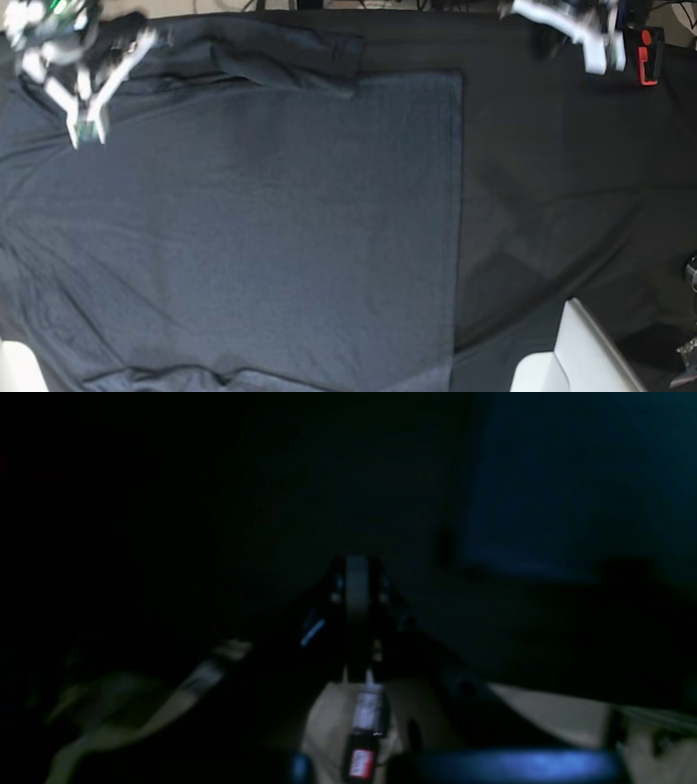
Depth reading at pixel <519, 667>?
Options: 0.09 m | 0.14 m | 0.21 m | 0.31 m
0.21 m
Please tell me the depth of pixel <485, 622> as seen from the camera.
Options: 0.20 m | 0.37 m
0.20 m
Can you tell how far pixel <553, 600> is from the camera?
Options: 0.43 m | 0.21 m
0.21 m
